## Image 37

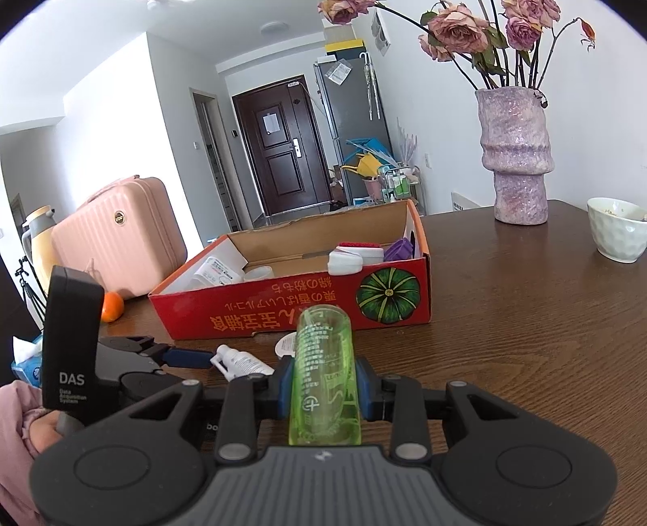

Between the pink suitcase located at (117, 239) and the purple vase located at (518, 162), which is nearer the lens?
Of the purple vase located at (518, 162) and the pink suitcase located at (117, 239), the one in front from the camera's view is the purple vase.
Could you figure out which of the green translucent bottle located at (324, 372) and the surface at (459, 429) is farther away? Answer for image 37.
Given the green translucent bottle located at (324, 372) and the surface at (459, 429), the farther one from the lens is the green translucent bottle located at (324, 372).
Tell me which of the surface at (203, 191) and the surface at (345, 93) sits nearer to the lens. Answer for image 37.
Measured from the camera, the closer of the surface at (203, 191) and the surface at (345, 93) is the surface at (345, 93).
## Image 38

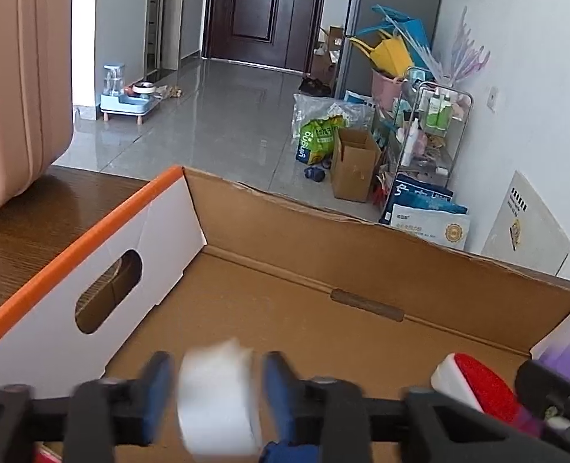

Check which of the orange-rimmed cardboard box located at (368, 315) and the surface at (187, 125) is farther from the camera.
Of the two, the orange-rimmed cardboard box located at (368, 315) and the surface at (187, 125), the farther is the surface at (187, 125).
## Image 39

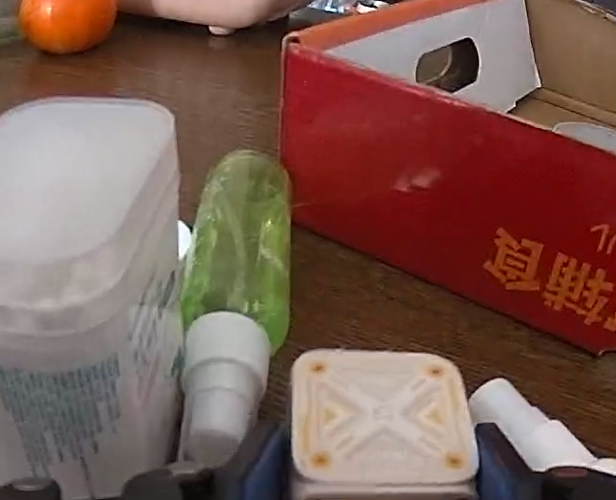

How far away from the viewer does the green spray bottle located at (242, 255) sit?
The green spray bottle located at (242, 255) lies at roughly 21.0 cm from the camera.
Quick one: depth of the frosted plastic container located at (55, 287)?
From where the picture was taken, the frosted plastic container located at (55, 287) is about 11.0 cm away.
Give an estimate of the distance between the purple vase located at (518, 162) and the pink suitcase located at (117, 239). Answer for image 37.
Measured point to point, the purple vase located at (518, 162) and the pink suitcase located at (117, 239) are 72.4 cm apart.
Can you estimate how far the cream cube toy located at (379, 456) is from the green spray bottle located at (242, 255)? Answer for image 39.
Between the green spray bottle located at (242, 255) and the cream cube toy located at (379, 456), the distance is 10.0 cm.
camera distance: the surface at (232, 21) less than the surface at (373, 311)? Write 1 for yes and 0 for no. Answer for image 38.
0
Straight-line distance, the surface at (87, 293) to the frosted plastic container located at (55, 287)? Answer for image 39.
Straight-line distance, the surface at (87, 293) to the frosted plastic container located at (55, 287): 0.5 cm.
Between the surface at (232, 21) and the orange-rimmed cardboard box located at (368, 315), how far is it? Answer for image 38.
Straight-line distance, the orange-rimmed cardboard box located at (368, 315) to the surface at (232, 21): 441.9 cm.
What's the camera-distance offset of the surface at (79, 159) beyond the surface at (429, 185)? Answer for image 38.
Measured from the camera, the surface at (79, 159) sits behind the surface at (429, 185) by 28.9 cm.
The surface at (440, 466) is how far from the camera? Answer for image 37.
The surface at (440, 466) is at a depth of 5.1 cm.
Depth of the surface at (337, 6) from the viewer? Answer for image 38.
The surface at (337, 6) lies at roughly 392.7 cm from the camera.
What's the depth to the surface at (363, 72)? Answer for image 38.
The image puts the surface at (363, 72) at a depth of 260.2 cm.
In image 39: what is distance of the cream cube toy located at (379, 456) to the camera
Measured from the camera, the cream cube toy located at (379, 456) is 12.1 cm away.
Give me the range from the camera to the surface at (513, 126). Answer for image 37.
From where the picture was taken, the surface at (513, 126) is about 34.8 cm away.
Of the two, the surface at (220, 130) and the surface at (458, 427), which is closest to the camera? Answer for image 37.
For the surface at (220, 130) versus the surface at (458, 427), closer to the camera is the surface at (458, 427).
